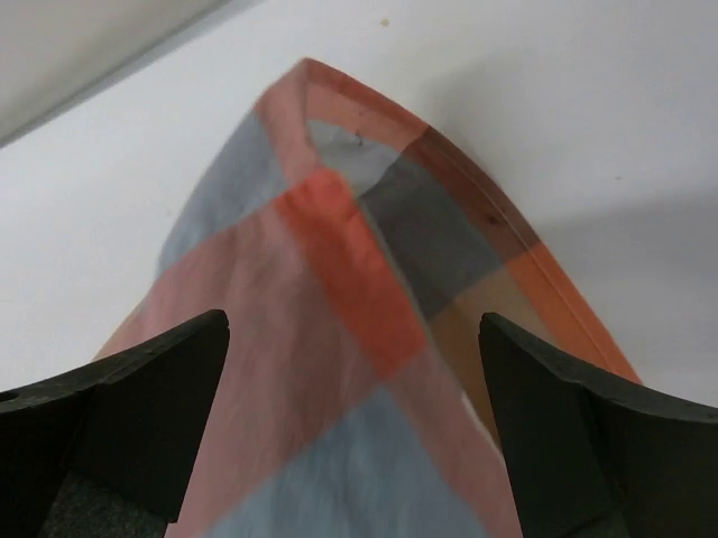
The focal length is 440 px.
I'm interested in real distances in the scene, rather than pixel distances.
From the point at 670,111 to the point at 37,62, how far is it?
523 mm

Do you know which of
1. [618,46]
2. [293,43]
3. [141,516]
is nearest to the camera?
[141,516]

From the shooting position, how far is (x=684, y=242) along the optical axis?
0.782 feet

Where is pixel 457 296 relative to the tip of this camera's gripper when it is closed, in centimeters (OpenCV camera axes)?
(6.2, 0.0, 13.1)

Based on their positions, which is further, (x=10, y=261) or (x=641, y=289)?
(x=10, y=261)

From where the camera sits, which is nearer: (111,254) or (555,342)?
(555,342)

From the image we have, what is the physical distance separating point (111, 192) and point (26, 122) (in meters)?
0.17

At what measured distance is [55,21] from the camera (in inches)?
14.53

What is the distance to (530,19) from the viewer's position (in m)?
0.26

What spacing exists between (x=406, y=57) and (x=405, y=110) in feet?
0.12

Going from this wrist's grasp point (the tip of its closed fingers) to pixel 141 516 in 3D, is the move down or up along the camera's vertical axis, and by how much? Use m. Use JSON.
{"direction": "down", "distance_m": 0.036}

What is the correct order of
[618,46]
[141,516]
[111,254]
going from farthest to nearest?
1. [111,254]
2. [618,46]
3. [141,516]

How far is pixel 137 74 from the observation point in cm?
41.5

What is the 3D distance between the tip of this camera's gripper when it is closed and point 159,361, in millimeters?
64

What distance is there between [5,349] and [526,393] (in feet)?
2.20

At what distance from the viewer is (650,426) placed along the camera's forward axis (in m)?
0.06

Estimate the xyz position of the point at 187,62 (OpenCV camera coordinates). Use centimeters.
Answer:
(-16.0, -18.0, 38.6)

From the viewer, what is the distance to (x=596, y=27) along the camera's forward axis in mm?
249

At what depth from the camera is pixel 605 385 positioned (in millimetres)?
85

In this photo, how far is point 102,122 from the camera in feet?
1.45

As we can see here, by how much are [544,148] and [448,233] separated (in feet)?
0.25

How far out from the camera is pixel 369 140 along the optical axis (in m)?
0.30

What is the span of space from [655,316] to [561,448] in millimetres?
203

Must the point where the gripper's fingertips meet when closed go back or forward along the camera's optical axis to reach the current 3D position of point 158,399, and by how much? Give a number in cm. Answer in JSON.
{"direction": "back", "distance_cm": 4.8}

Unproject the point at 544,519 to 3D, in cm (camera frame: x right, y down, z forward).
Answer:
(3.8, 5.5, 9.4)

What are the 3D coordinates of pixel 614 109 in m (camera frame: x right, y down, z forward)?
(0.140, -0.089, 0.248)
